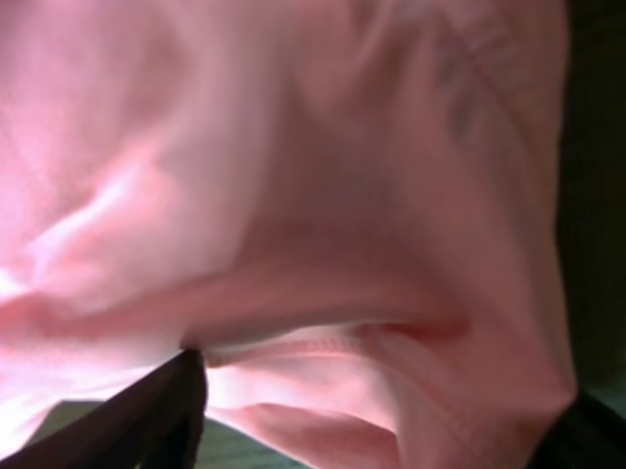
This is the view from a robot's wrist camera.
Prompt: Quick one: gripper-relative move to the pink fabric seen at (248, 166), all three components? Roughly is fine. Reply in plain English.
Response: The three-part move needed to put the fingertips on the pink fabric seen at (248, 166) is 25 mm left, 43 mm up and 23 mm forward.

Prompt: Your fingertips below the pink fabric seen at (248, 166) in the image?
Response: Yes.

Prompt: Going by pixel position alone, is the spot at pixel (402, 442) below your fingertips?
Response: Yes.

